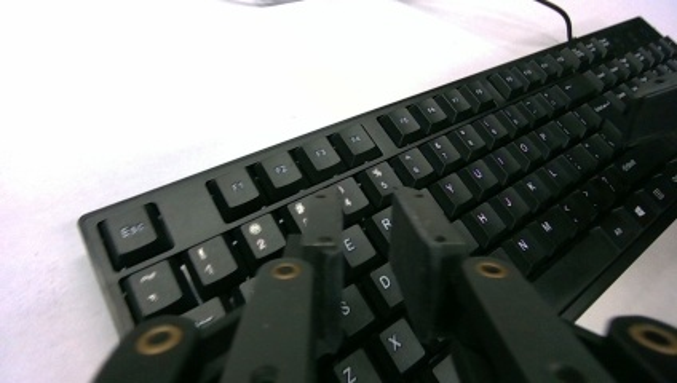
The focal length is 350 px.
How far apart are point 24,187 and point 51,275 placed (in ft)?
0.13

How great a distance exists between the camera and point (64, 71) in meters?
0.17

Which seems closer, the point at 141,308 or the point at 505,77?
the point at 141,308

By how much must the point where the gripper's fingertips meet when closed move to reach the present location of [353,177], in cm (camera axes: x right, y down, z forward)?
(-0.3, -1.4, 3.8)

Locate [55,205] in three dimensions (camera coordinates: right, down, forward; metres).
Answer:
(-0.112, 0.005, 0.136)

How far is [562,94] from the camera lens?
8.34 inches

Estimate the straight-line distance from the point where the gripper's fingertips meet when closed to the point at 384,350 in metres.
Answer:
0.05

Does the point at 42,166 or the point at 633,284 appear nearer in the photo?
the point at 42,166

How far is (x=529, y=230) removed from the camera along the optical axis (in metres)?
0.16

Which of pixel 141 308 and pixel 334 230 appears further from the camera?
pixel 141 308

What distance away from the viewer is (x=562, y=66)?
8.92 inches

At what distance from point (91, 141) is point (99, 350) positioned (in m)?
0.09

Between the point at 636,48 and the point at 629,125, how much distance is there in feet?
0.62

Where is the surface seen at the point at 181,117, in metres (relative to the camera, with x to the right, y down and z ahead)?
(-0.077, -0.036, 0.168)

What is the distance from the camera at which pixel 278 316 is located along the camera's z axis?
5.7 cm

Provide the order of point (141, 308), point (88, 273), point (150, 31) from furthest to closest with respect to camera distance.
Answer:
point (150, 31) > point (88, 273) > point (141, 308)

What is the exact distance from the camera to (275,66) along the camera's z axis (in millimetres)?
199

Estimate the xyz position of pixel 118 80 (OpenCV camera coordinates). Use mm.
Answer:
(-109, -55, 170)

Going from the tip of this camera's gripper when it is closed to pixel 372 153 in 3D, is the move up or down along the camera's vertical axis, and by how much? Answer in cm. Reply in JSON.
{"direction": "up", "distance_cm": 2.5}

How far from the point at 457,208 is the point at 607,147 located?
0.12m

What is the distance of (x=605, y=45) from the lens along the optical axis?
25.4cm

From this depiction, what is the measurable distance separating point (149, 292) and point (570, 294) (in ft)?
0.54

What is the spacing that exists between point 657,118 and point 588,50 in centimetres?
13.7

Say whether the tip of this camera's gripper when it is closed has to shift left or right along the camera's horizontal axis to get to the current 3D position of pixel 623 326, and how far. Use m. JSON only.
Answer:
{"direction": "right", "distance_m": 0.038}

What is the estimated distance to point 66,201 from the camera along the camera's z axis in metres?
0.14

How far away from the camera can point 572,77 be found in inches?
9.09

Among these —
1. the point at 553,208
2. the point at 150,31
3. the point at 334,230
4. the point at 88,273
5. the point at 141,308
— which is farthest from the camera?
the point at 150,31
